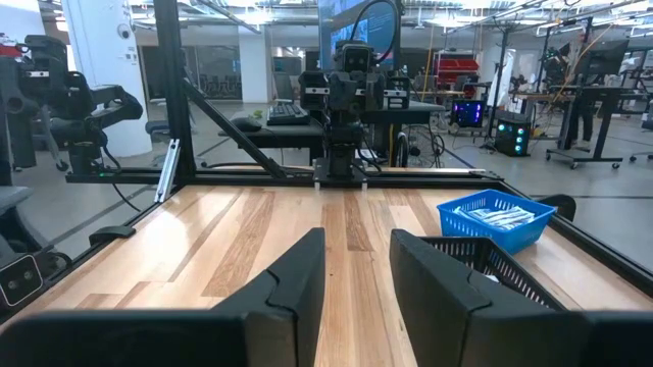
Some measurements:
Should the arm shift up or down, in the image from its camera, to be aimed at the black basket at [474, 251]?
Down
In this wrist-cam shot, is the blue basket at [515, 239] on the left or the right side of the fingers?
Right
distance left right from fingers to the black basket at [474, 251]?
17.5 centimetres right
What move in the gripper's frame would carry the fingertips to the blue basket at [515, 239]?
24.4 centimetres right, 17.0 centimetres down, 29.7 centimetres forward
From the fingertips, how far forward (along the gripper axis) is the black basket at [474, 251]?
26.5 centimetres
